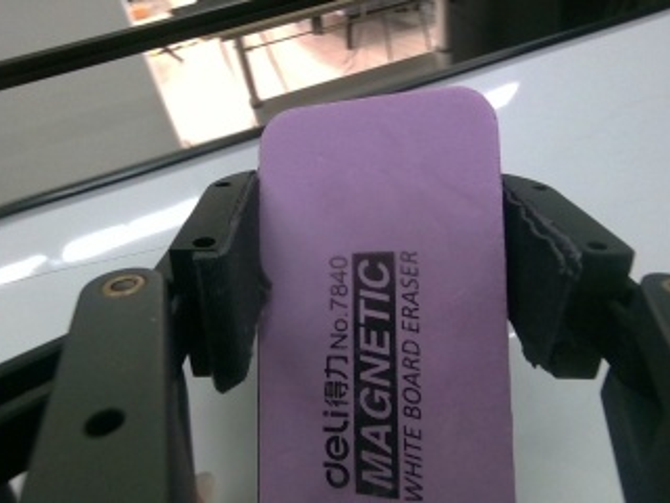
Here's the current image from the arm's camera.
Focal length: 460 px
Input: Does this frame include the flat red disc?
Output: no
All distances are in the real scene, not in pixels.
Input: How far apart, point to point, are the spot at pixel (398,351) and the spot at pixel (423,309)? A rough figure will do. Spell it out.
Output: one centimetre
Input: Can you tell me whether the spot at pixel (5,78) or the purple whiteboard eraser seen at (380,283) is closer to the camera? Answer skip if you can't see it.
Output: the purple whiteboard eraser seen at (380,283)
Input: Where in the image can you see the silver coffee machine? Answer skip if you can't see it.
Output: skip
